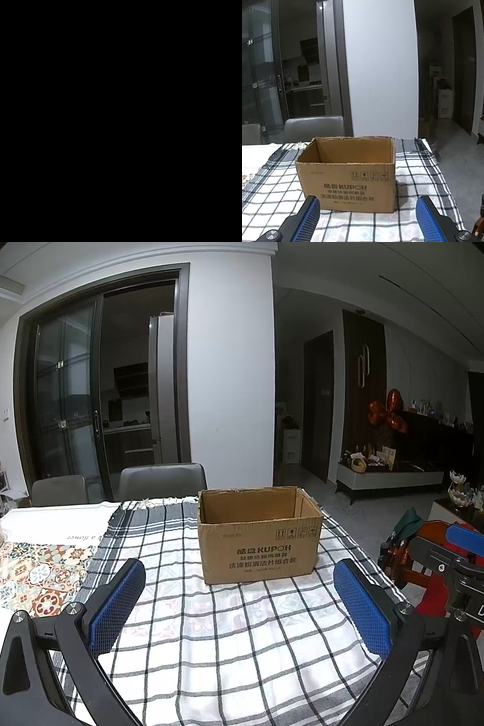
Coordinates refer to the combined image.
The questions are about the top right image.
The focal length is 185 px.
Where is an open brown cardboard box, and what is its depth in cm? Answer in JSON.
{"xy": [347, 179], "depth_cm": 40.6}
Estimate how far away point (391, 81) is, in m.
1.462
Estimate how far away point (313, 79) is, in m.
3.731
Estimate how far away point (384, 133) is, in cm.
167.4
